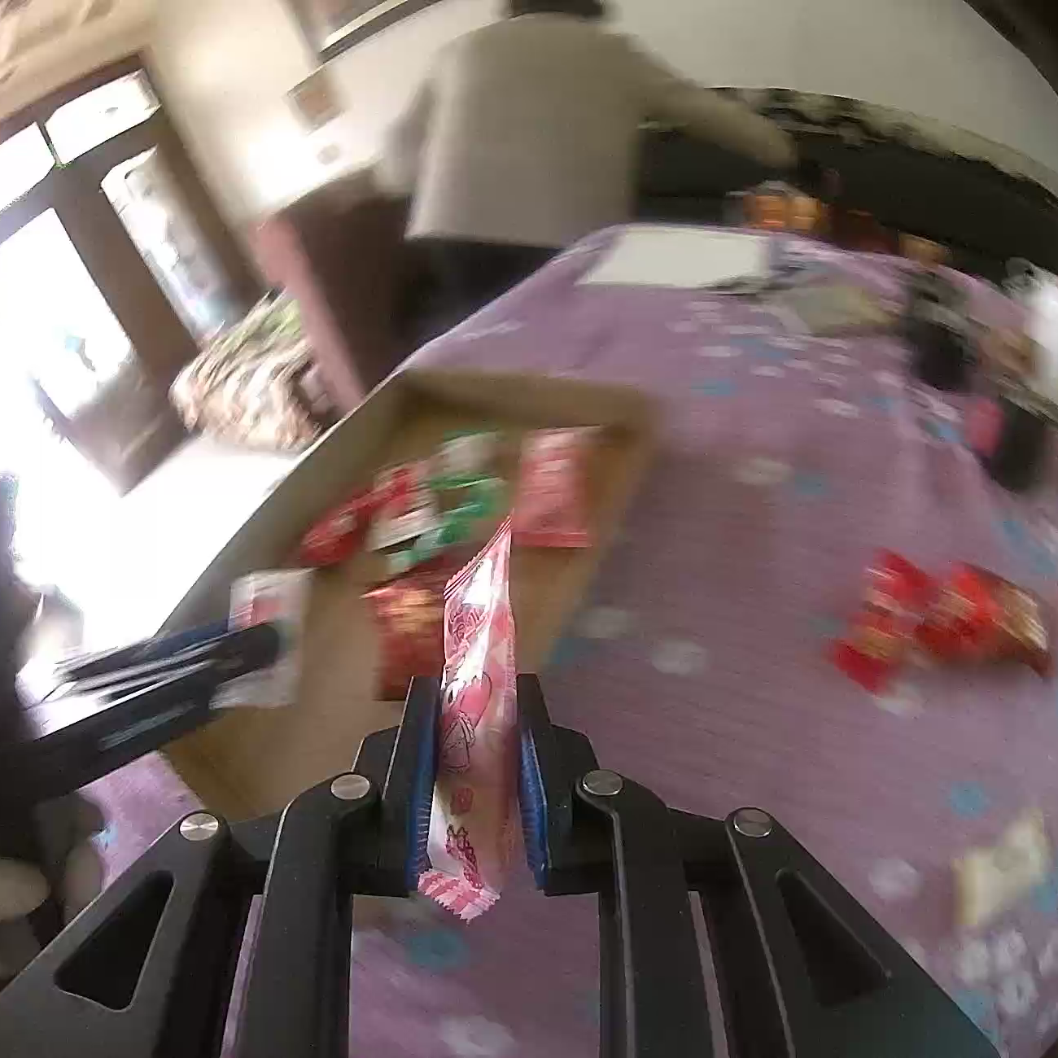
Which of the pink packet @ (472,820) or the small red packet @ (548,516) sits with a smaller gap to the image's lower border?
the pink packet
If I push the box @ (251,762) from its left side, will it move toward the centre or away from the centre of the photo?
toward the centre
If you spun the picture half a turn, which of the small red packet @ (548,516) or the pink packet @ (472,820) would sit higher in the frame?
the pink packet
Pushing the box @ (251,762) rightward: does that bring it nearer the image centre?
yes
